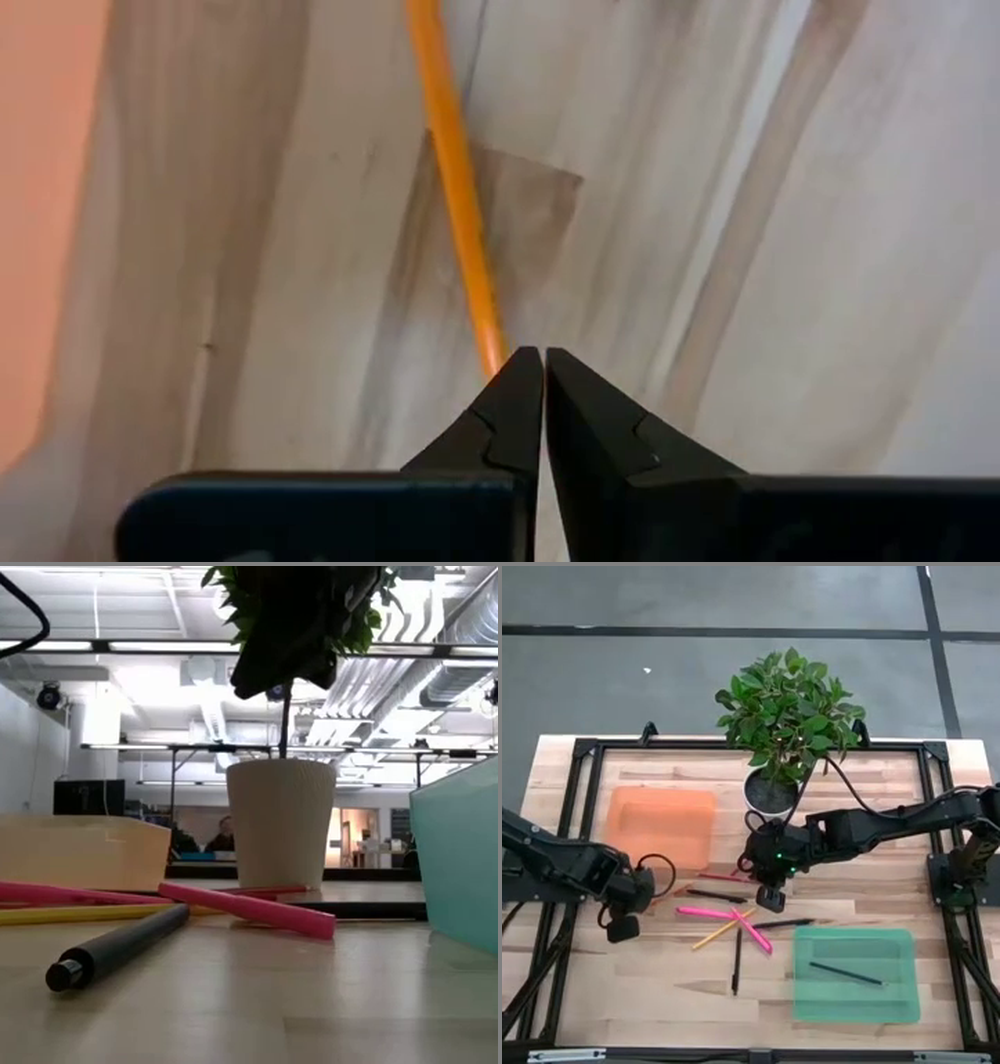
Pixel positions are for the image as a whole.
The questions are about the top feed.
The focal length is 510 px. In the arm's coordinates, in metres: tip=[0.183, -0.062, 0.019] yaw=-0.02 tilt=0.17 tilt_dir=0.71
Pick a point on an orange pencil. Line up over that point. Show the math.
Orange pencil: pixel (454, 174)
Spot straight below the gripper: (522, 320)
Error right in the image ≈ -0.018 m
Error up in the image ≈ 0.042 m
Image right, in the arm's axes = (cos(yaw), sin(yaw)) = (cos(-0.02), sin(-0.02)) = (1.000, -0.020)
Image up, in the arm's axes = (-sin(yaw), cos(yaw)) = (0.020, 1.000)
Move = error right × image right + error up × image up = -0.018 × (1.000, -0.020) + 0.042 × (0.020, 1.000) = (-0.017, 0.042) m
New position = tip + move = (0.183, -0.062) + (-0.017, 0.042) = (0.166, -0.020) m
Length of the move = √((-0.017)² + 0.042²) = 0.045 m
Lined up already (within 0.02 m)? 0.045 ≥ 0.02, so no
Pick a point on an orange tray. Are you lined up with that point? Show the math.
Orange tray: pixel (38, 188)
Spot straight below the gripper: (522, 320)
Error right in the image ≈ -0.119 m
Error up in the image ≈ 0.040 m
Image right, in the arm's axes = (cos(yaw), sin(yaw)) = (cos(-0.02), sin(-0.02)) = (1.000, -0.020)
Image up, in the arm's axes = (-sin(yaw), cos(yaw)) = (0.020, 1.000)
Move = error right × image right + error up × image up = -0.119 × (1.000, -0.020) + 0.040 × (0.020, 1.000) = (-0.118, 0.042) m
New position = tip + move = (0.183, -0.062) + (-0.118, 0.042) = (0.065, -0.020) m
Length of the move = √((-0.118)² + 0.042²) = 0.125 m
Lined up (within 0.02 m)? 0.125 ≥ 0.02, so no
